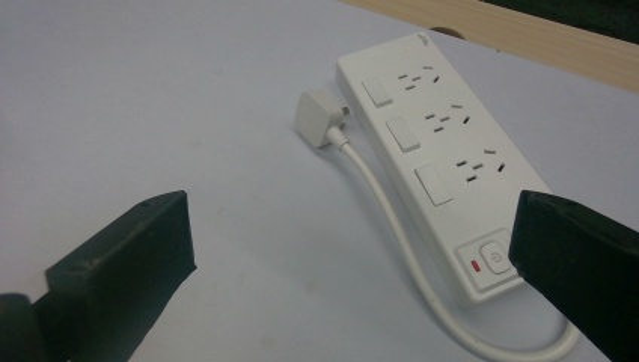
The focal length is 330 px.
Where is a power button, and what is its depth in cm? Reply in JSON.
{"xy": [493, 252], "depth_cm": 19.6}
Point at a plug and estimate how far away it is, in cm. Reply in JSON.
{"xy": [320, 113], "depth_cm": 24.4}
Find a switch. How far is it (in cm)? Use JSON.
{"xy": [427, 172], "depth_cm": 22.4}
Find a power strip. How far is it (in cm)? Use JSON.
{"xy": [460, 171], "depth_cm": 22.4}
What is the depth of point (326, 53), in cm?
31.7
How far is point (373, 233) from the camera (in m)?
0.234
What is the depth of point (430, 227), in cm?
20.9
